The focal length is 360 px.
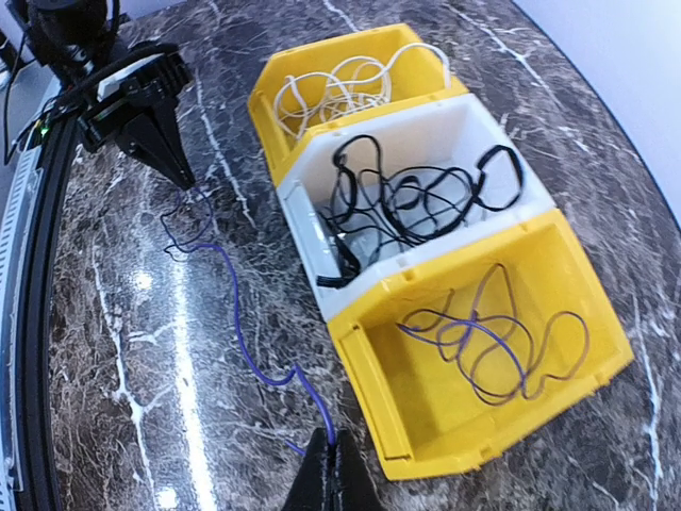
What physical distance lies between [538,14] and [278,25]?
43.6cm

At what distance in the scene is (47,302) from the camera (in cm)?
30.9

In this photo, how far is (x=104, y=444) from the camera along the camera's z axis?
25.1 centimetres

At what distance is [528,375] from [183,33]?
2.099 ft

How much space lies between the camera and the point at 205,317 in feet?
0.96

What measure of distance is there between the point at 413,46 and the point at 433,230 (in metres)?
0.18

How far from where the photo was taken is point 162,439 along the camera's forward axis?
0.25 m

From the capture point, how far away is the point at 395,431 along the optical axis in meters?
0.21

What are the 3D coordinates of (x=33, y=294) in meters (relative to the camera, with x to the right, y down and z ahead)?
(-0.333, 0.042, 0.314)

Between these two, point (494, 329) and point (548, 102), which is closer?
point (494, 329)

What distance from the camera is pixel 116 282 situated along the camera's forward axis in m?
0.31

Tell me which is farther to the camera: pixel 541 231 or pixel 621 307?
pixel 621 307

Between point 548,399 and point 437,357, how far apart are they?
9.7 centimetres

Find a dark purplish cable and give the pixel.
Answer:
[485,344]

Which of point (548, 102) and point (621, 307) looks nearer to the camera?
point (621, 307)

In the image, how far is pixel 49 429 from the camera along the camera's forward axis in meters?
0.26

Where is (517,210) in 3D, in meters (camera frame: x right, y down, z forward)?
(0.127, -0.031, 0.225)

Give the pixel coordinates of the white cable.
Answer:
(342,88)

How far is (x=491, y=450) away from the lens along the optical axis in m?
0.17

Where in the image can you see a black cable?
(415,197)
